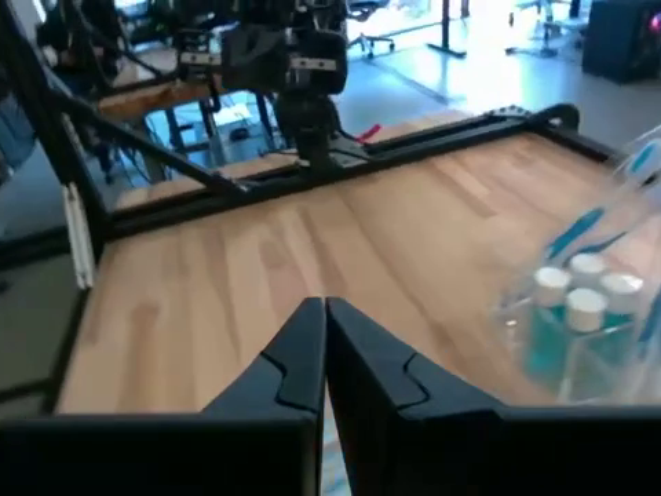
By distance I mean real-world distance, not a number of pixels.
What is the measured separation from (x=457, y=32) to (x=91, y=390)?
478.9 centimetres

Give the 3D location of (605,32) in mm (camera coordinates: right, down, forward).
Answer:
(1782, -1406, 3074)

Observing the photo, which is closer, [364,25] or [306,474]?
[306,474]

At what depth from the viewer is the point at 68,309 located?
1.830ft

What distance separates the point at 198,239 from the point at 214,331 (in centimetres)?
19.8

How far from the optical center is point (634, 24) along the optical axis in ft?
9.493

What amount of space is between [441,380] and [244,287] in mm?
482

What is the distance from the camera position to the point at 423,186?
671mm

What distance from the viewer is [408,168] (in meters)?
0.720

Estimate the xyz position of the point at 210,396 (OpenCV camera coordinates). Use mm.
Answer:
(-112, 137, 408)

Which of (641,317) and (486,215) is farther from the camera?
(486,215)

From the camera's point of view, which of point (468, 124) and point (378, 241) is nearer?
point (378, 241)

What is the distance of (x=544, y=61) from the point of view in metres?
3.564

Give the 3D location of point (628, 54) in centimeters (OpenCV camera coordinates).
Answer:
(186.0, -121.4, 297.2)

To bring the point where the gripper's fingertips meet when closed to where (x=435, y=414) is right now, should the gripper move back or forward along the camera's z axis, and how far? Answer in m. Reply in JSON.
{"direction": "back", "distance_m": 0.051}

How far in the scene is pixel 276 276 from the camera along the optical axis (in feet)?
1.787

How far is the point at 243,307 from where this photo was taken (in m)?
0.504

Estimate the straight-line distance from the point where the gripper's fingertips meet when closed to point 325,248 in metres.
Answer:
0.468

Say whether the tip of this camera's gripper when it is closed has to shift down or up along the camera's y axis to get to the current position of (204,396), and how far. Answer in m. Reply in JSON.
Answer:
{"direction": "down", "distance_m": 0.120}

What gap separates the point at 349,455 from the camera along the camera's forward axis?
3.41 inches

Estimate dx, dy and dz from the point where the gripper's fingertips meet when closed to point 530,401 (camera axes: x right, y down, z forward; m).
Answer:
(0.159, 0.105, 0.265)

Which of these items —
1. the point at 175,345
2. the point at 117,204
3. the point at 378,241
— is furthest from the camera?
the point at 117,204

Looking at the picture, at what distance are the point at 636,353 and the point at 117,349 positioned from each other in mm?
464

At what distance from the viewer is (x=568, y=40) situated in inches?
149.72

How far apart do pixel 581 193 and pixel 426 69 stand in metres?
3.537

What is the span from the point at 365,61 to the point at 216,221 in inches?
158.73

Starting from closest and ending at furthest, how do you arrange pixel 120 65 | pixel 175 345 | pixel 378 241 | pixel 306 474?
1. pixel 306 474
2. pixel 175 345
3. pixel 378 241
4. pixel 120 65
